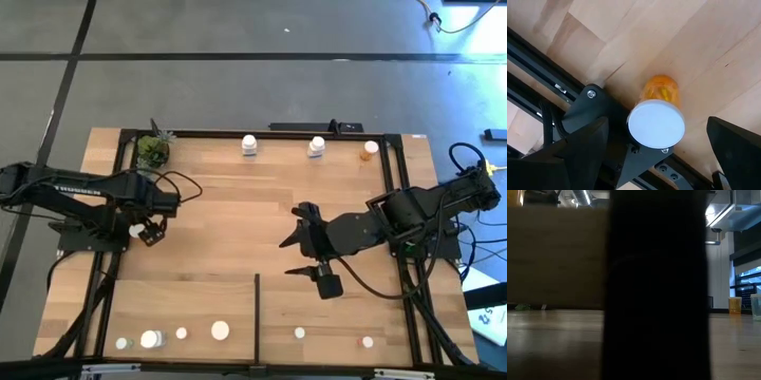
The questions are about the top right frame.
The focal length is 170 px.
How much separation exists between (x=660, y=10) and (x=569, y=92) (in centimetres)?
12.6

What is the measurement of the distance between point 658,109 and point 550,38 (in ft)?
0.471

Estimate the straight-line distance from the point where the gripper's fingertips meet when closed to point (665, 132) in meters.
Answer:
0.031

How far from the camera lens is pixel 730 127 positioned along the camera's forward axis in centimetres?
8.4

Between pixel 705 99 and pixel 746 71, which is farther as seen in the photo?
pixel 705 99

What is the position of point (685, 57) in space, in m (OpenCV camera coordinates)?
(0.052, -0.037, 0.169)

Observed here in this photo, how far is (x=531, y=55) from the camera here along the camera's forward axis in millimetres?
186

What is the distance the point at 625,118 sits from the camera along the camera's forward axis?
193 mm

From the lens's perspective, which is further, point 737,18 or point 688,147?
point 688,147

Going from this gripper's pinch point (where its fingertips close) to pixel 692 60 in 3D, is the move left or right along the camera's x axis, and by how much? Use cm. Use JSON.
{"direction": "right", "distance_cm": 4.3}

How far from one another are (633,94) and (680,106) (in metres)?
0.056

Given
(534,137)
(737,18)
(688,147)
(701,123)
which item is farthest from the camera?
(534,137)

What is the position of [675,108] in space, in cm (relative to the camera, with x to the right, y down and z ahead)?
(3.2, 1.0, 12.8)

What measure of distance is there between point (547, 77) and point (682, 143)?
18.4 centimetres

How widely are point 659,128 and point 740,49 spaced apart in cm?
10.7

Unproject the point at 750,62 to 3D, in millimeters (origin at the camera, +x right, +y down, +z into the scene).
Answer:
(112, -31, 159)

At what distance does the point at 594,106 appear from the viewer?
0.189 metres

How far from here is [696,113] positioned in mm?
197

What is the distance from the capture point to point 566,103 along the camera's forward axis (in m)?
0.222

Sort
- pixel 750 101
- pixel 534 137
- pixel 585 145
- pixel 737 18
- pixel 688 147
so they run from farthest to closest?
pixel 534 137, pixel 688 147, pixel 750 101, pixel 737 18, pixel 585 145

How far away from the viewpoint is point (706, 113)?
194mm

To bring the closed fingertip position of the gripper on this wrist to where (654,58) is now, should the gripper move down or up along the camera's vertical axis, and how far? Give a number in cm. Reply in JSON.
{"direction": "up", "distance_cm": 5.7}

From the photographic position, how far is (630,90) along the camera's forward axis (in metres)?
0.200

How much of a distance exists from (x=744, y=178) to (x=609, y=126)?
0.139 m

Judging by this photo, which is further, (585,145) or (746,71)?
(746,71)

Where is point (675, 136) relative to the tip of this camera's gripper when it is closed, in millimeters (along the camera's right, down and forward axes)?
(19, 13, 27)

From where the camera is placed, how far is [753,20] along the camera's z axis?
5.60 inches
